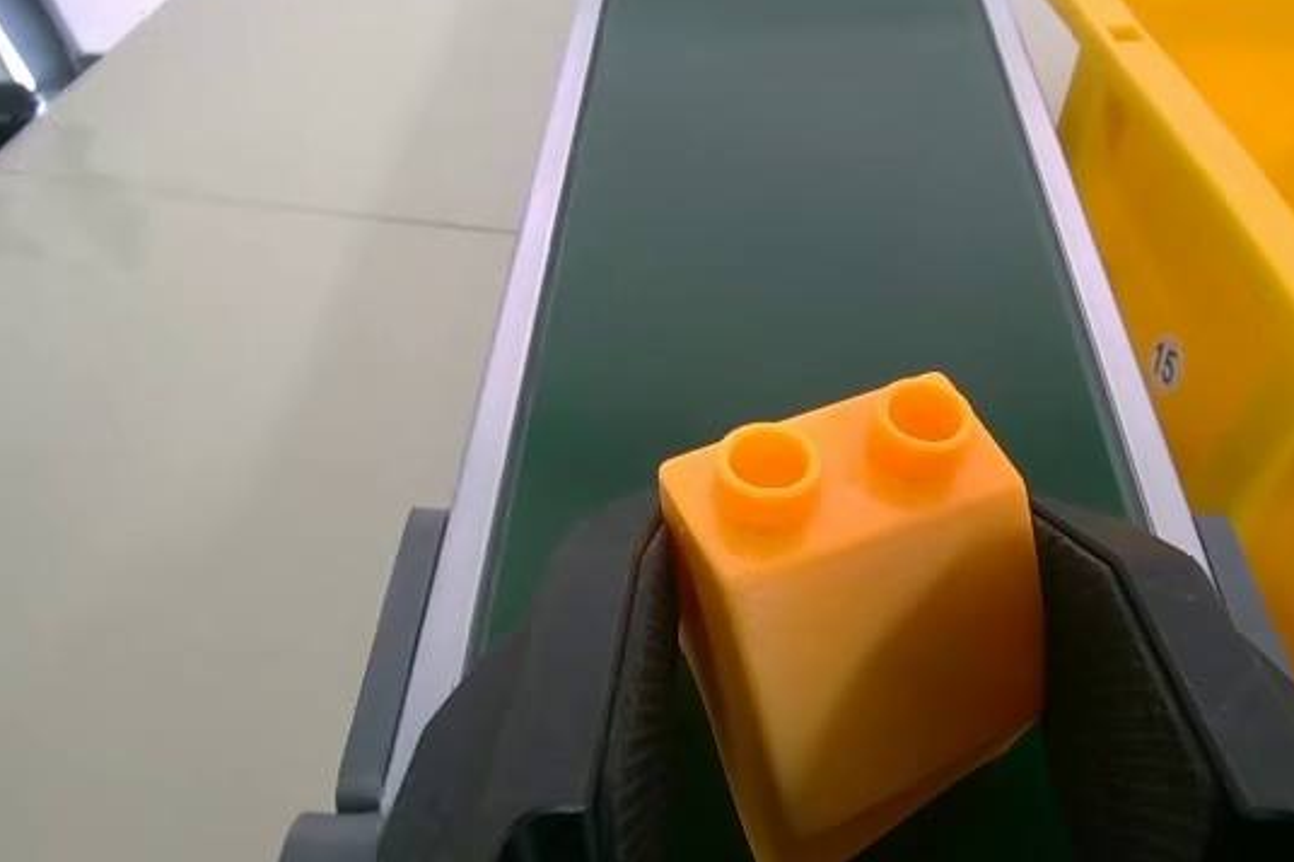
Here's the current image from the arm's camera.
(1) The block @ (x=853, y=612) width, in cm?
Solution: 3.5 cm
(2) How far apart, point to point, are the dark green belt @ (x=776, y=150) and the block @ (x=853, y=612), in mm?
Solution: Somewhere around 107 mm.
